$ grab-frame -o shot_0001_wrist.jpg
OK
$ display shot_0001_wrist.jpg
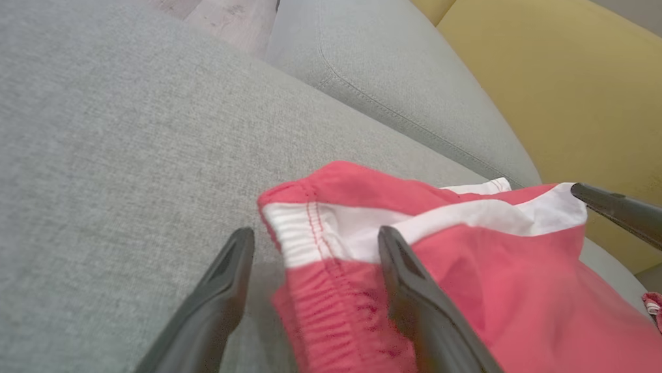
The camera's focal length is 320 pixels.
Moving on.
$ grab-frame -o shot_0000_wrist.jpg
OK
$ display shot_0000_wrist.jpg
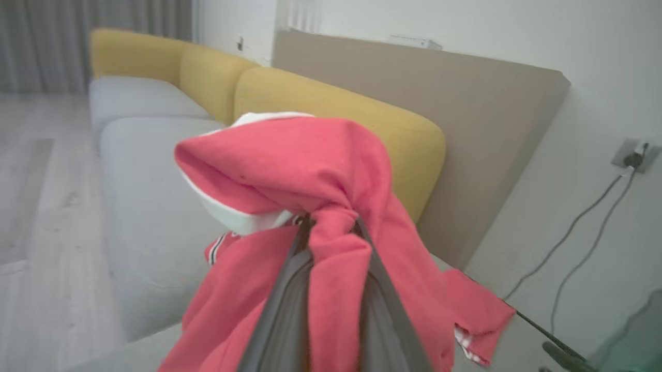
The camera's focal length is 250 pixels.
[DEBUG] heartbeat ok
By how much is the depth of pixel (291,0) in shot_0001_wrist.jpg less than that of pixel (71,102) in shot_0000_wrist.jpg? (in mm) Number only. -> 1313
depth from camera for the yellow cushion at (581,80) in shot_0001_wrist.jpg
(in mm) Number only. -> 751
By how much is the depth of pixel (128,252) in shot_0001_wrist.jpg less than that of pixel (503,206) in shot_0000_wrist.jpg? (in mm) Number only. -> 865
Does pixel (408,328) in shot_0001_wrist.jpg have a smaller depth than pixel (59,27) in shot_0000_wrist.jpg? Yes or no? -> yes
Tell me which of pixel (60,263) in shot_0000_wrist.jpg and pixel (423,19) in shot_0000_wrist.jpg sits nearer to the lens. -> pixel (60,263) in shot_0000_wrist.jpg
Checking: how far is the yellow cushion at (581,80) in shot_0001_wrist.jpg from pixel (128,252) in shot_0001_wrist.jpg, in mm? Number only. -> 945
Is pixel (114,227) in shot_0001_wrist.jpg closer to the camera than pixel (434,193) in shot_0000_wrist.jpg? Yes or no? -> yes
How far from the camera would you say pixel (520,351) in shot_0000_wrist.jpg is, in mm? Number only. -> 455
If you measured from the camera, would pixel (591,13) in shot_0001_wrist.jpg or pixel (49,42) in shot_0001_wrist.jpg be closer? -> pixel (49,42) in shot_0001_wrist.jpg
